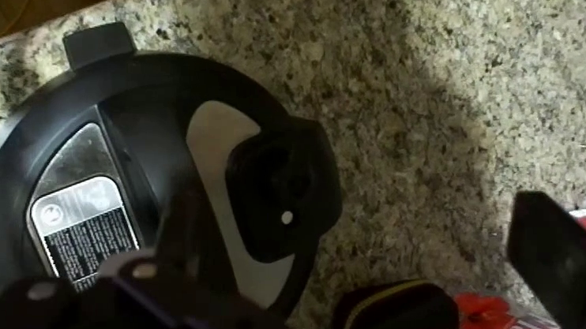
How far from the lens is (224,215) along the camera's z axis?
341mm

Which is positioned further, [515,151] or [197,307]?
[515,151]

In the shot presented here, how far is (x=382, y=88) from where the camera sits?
0.457m

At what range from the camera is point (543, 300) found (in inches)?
5.93

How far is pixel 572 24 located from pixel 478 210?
0.199 m

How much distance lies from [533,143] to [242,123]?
0.329 m

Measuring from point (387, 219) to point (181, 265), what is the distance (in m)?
0.369

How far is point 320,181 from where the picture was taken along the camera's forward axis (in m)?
0.370

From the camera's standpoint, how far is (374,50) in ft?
1.472

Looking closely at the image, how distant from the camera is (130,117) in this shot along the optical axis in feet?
0.970

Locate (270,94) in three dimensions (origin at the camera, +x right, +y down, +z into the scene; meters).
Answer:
(-0.015, -0.045, 0.369)

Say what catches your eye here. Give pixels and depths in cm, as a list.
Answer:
- lid [159, 134]: 29.9 cm

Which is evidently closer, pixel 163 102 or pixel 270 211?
pixel 163 102

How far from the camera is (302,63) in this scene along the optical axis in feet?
1.369

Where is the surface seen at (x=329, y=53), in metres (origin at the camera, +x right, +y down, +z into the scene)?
(0.026, -0.082, 0.428)

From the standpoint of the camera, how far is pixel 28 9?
100.2 centimetres

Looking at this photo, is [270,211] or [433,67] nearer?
[270,211]

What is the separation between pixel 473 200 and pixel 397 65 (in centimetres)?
14.8
